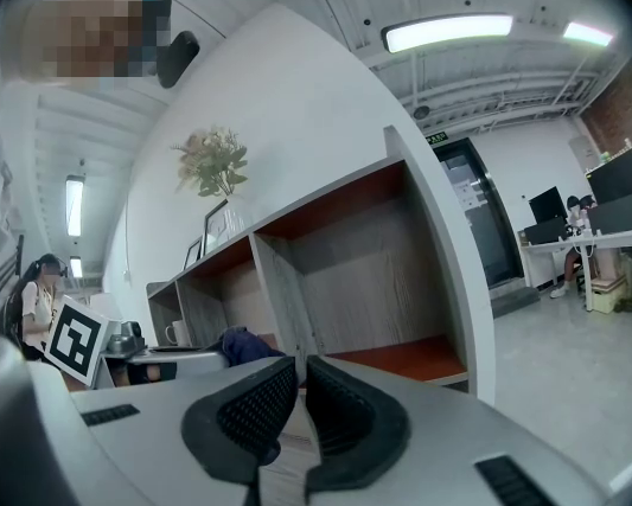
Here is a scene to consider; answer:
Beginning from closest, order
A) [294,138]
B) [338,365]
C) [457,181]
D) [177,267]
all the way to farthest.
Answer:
[338,365] → [294,138] → [177,267] → [457,181]

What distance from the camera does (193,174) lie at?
36.0 centimetres

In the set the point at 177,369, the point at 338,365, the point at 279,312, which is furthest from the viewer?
the point at 279,312

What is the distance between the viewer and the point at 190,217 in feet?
1.957

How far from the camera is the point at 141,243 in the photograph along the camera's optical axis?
838 millimetres

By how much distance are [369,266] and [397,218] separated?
0.340ft

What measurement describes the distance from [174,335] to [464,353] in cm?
74.7

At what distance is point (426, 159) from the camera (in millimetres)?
302

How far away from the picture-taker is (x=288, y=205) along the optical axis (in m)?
0.259

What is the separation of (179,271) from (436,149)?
12.111 ft

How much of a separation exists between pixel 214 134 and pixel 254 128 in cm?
18.1

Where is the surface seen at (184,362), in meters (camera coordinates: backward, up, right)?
(-0.126, -0.101, -0.124)

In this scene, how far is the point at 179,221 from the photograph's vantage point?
0.631 m

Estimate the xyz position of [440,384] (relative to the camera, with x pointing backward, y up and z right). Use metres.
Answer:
(-0.163, -0.157, 0.156)

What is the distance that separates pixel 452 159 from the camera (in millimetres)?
2434

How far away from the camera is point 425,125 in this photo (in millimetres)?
2188

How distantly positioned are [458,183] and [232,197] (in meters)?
3.332

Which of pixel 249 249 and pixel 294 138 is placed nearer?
pixel 249 249

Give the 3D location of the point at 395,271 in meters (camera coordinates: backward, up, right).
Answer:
(-0.319, -0.034, 0.148)

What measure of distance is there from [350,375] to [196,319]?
0.493 meters

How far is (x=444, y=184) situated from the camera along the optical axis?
0.948ft

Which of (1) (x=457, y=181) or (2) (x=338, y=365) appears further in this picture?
(1) (x=457, y=181)

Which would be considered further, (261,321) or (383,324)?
(261,321)
